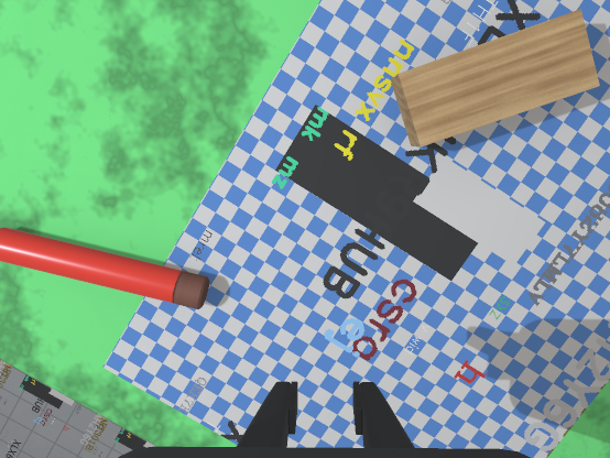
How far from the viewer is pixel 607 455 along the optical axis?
257 mm

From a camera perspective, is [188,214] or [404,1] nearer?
[404,1]

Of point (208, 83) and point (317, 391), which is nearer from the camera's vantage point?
point (208, 83)

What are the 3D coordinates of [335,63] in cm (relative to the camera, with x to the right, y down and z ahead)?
(1.4, -7.6, 22.7)

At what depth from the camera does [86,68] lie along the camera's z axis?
0.764 ft

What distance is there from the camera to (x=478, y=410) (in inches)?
10.04

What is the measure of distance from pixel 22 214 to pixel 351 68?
17.5cm

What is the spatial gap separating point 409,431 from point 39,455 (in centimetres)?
96.3

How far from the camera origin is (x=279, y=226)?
0.794 ft

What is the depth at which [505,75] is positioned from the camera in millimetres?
200

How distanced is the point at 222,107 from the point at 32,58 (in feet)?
0.299

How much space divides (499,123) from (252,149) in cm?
11.6

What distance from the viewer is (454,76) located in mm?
201

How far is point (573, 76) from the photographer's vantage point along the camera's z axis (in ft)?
0.652

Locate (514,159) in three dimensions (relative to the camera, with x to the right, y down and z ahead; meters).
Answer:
(0.099, -0.033, 0.231)

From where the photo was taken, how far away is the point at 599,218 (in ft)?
0.767
